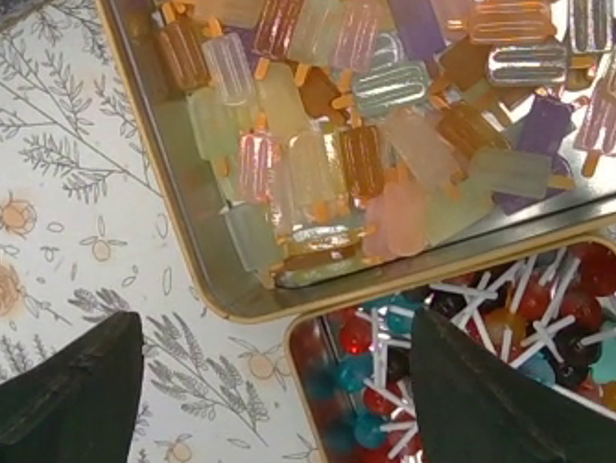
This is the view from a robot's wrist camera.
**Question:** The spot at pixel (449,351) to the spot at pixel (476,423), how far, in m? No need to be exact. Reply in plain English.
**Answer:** A string stretched from the spot at pixel (449,351) to the spot at pixel (476,423) would measure 0.02 m.

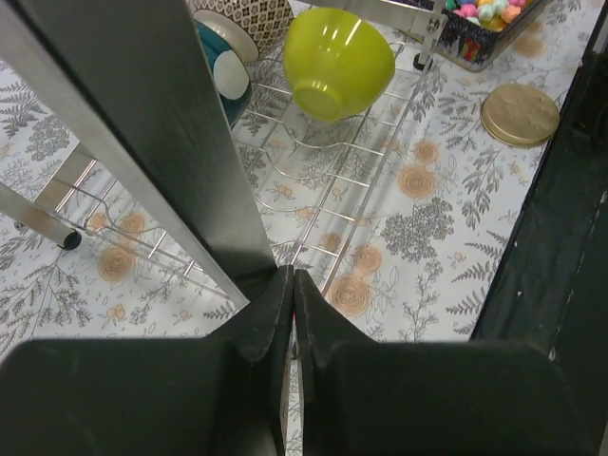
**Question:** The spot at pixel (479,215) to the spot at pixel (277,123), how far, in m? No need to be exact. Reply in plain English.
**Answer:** A string stretched from the spot at pixel (479,215) to the spot at pixel (277,123) would measure 0.24 m.

